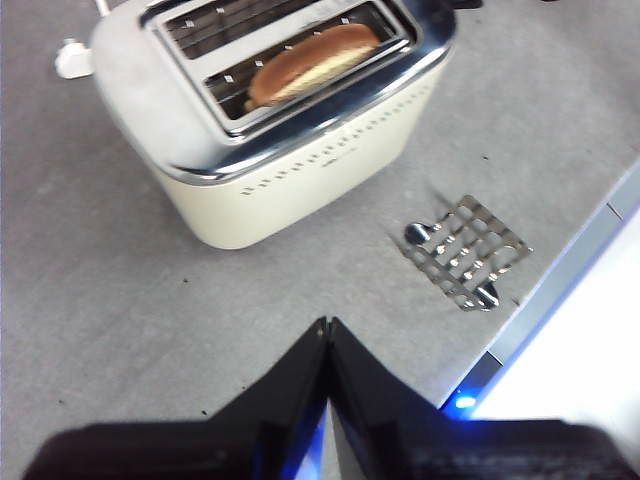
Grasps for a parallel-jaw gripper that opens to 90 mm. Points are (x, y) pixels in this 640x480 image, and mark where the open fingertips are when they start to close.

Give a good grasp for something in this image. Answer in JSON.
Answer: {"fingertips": [[456, 198], [519, 267]]}

